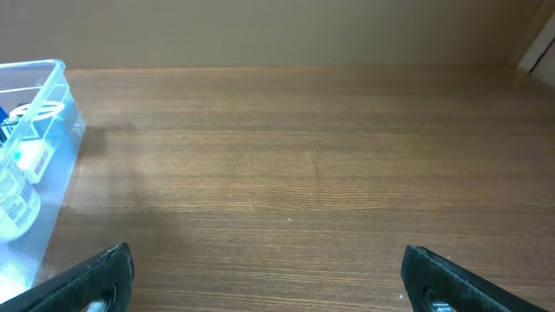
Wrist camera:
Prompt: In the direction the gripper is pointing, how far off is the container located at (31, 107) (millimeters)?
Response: 196

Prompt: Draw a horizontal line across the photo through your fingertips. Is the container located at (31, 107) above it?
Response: yes

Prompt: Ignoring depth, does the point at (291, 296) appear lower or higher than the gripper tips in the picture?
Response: lower

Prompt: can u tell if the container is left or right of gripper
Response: left

